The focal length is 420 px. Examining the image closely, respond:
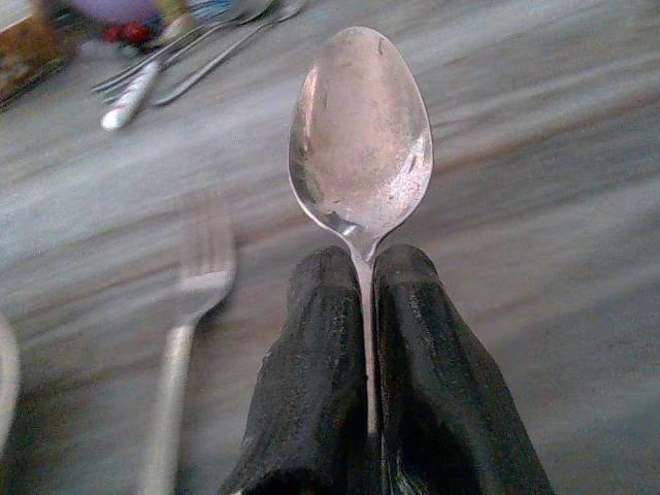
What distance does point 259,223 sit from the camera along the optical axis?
172mm

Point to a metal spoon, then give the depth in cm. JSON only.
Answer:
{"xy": [360, 134], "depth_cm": 12.0}

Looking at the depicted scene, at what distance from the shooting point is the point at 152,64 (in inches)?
13.48

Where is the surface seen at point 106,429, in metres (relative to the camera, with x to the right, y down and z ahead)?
(-0.068, 0.058, 0.127)

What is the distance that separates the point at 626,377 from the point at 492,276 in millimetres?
43

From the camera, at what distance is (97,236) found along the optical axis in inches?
7.74

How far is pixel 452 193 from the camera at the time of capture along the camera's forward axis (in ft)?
0.524

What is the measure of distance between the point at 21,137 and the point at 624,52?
0.389 meters

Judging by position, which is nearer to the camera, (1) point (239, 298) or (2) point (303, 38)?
(1) point (239, 298)

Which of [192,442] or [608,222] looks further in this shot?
[608,222]

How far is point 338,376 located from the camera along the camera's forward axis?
61mm

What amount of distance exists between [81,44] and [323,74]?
39.9cm

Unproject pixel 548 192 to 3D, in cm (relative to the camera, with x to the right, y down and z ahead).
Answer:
(8.0, -1.7, 15.0)

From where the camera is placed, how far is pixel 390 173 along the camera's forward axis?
11.9 cm

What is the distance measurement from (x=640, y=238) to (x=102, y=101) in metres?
0.347

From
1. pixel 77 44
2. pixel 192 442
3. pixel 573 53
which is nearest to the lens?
pixel 192 442

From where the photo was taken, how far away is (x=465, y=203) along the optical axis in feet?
0.507

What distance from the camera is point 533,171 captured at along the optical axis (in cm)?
15.8
